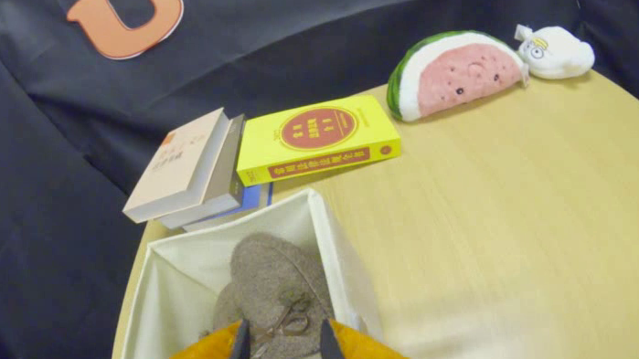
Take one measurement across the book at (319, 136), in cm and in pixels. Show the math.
True size ≈ 27.1 cm
Edge pixels: (239, 153), (392, 122)
Apparent size = √((392 - 239)² + (153 - 122)²) = 156 px
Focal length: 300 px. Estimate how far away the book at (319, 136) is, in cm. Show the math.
Distance = focal length × true size / apparent size = 300 × 27.1 / 156 = 52.1 cm
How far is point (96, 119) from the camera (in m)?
0.761
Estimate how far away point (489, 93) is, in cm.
45.0
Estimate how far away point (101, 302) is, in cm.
73.6
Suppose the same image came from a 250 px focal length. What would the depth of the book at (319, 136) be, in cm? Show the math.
Distance = focal length × true size / apparent size = 250 × 27.1 / 156 = 43.4 cm
